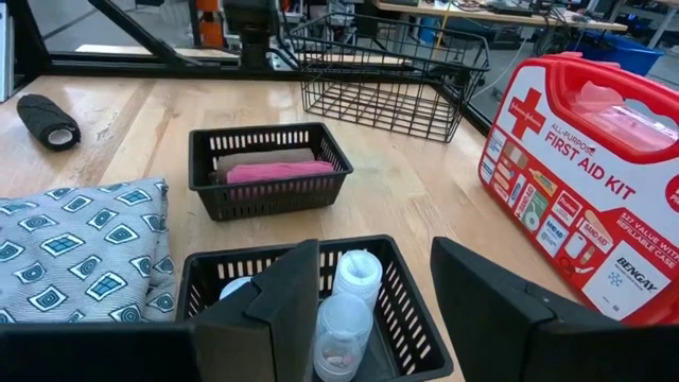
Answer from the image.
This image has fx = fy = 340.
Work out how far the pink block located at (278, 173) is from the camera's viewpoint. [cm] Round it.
35
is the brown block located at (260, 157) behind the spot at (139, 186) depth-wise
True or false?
true
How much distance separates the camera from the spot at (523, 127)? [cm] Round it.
36
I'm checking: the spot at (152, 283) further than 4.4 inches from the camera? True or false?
true
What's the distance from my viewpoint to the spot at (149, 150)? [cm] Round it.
44
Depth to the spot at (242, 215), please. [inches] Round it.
14
